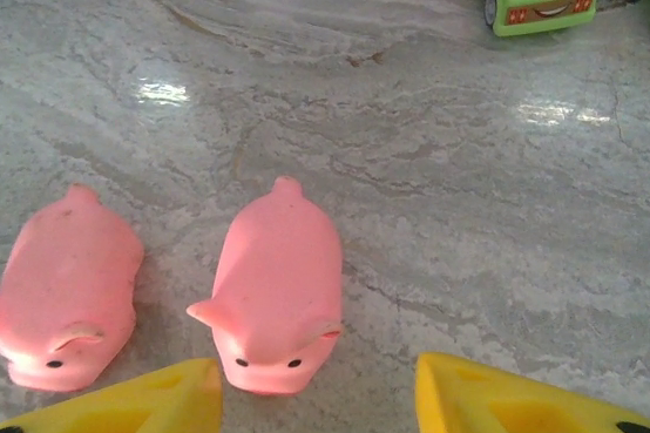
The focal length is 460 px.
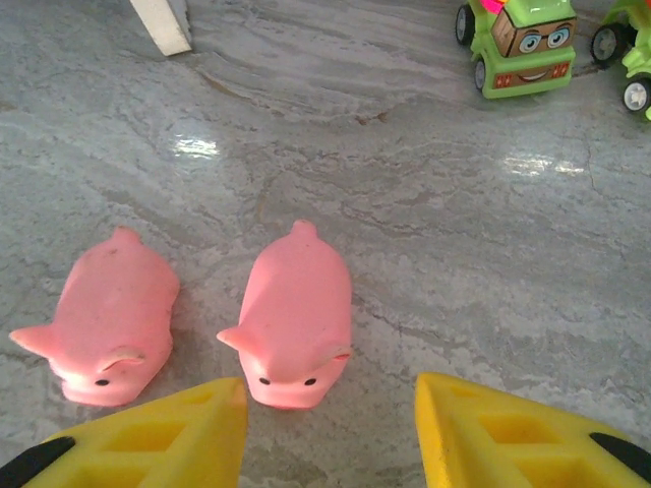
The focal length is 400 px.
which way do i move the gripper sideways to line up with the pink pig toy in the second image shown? left
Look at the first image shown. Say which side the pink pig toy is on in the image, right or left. left
